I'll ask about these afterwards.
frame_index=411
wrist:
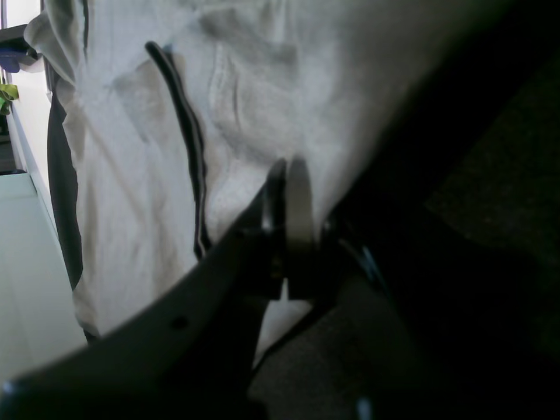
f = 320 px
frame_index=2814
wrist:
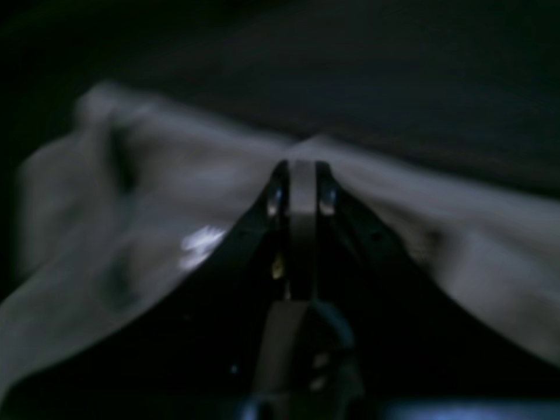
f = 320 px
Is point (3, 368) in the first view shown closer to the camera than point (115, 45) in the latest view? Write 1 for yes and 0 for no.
0
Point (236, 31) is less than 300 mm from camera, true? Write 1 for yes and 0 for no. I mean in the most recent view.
1
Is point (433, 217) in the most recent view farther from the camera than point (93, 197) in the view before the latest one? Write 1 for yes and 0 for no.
0
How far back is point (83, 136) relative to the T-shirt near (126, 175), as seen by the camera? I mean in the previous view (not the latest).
approx. 68 mm
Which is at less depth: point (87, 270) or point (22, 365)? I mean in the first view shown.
point (87, 270)
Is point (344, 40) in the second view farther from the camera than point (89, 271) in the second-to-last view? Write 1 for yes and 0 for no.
0
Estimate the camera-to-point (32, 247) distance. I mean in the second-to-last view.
approx. 799 mm
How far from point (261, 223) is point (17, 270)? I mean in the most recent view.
approx. 194 mm
